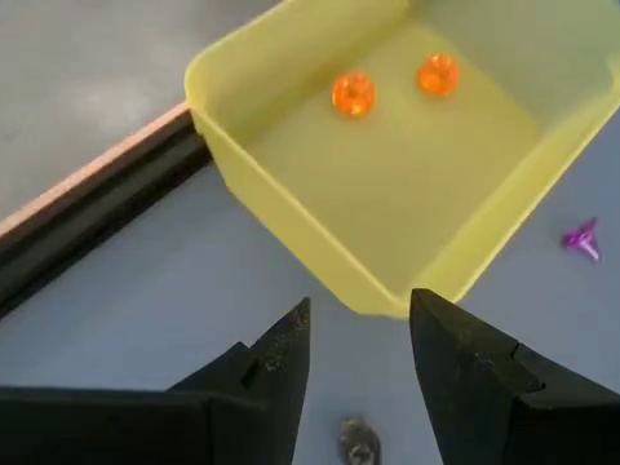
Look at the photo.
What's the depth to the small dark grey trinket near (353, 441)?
17.6 centimetres from the camera.
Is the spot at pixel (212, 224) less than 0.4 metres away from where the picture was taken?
Yes.
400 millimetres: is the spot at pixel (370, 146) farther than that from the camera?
No.
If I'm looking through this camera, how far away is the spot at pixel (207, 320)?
Close to 18.7 centimetres.
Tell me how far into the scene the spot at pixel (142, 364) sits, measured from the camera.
Roughly 17.7 centimetres.
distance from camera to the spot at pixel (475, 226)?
Roughly 20.2 centimetres from the viewpoint.
